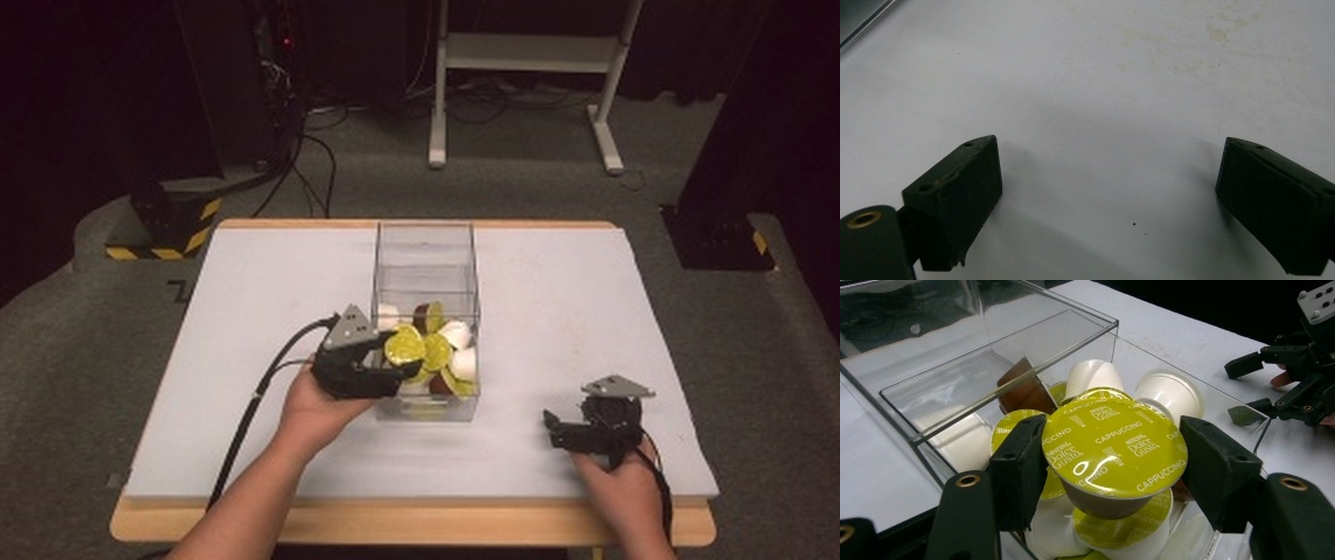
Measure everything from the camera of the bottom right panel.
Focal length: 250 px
Prompt: i need the depth for pixel 1299,395
I need it in centimetres.
Response: 26.1 centimetres

